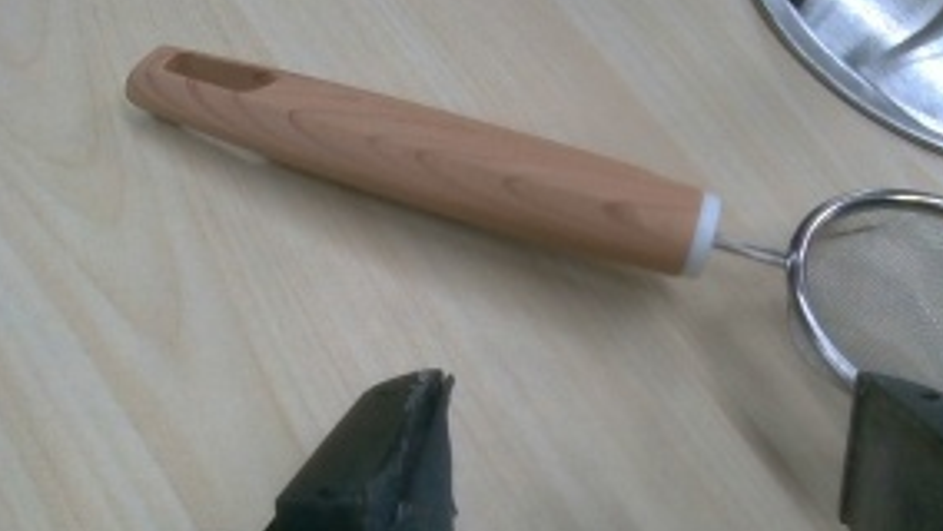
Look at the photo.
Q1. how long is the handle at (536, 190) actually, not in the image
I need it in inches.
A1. It's 5 in long.

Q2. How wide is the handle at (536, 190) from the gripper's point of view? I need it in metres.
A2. Close to 0.02 m.

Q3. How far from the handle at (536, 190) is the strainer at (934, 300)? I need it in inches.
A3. Estimated: 4 in.

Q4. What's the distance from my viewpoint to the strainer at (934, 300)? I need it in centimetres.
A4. I'd estimate 18 cm.

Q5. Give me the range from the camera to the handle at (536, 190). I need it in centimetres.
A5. Estimated at 14 cm.

